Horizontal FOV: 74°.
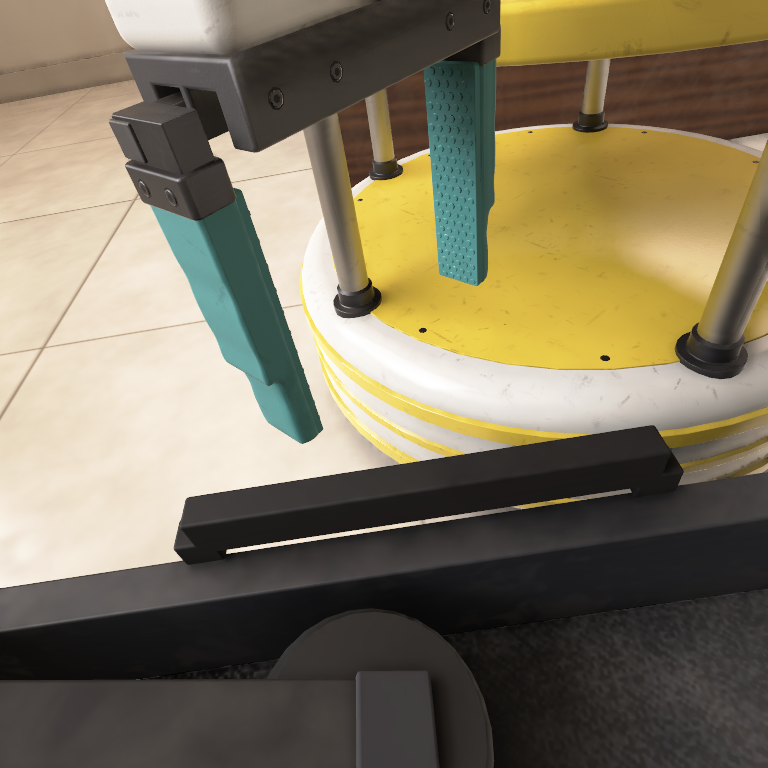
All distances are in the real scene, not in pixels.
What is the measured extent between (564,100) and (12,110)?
2470 millimetres

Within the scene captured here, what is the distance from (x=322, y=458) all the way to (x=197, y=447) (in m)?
0.173

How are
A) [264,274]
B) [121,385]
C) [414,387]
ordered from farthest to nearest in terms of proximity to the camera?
1. [121,385]
2. [414,387]
3. [264,274]

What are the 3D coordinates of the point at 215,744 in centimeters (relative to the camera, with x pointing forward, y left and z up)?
(21.1, 7.0, -15.0)

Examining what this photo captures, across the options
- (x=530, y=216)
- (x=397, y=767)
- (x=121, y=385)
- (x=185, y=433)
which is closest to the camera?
(x=397, y=767)

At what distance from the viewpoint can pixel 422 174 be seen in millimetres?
686

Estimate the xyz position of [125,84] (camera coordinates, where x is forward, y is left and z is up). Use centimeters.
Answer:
(233.4, 118.6, 137.4)

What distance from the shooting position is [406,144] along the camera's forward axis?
103.4cm

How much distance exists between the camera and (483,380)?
1.319ft

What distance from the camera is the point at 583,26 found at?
0.216 meters

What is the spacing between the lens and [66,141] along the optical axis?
5.867 feet

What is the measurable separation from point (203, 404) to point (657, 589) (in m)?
0.593

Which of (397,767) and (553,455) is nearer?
(397,767)

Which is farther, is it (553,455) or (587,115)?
(587,115)

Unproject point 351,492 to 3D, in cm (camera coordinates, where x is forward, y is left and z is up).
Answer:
(26.9, 1.7, -5.7)

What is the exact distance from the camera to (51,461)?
68.1 cm

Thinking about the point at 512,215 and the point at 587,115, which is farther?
the point at 587,115

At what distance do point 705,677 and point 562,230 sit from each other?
0.410 metres

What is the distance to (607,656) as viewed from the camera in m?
0.320

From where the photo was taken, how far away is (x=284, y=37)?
0.378 feet

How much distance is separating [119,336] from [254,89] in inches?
34.18

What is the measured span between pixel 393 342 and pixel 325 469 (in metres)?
0.227

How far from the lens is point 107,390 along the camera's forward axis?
30.38 inches
